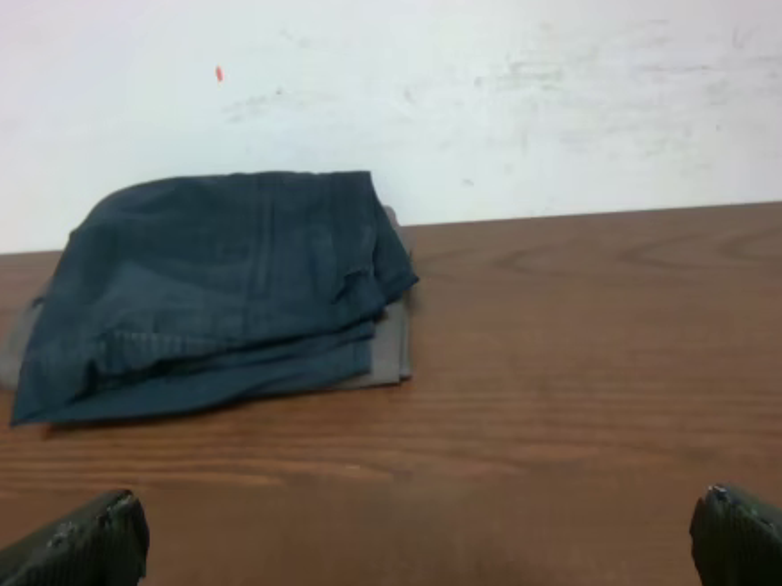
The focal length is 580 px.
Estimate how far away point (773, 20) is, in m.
0.50
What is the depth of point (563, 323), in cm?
43.9
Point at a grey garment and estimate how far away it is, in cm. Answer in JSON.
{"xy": [391, 367], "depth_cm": 38.5}
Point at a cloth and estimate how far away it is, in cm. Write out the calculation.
Location: (228, 276)
Endpoints: (43, 304), (413, 282)
Size in pixels = sqrt((413 - 43)**2 + (304 - 282)**2) = 371 px
Physical size ~ 25.9 cm
Depth = focal length * physical size / size in pixels = 580 * 25.9 / 371 = 40.5 cm
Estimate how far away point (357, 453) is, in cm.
34.1
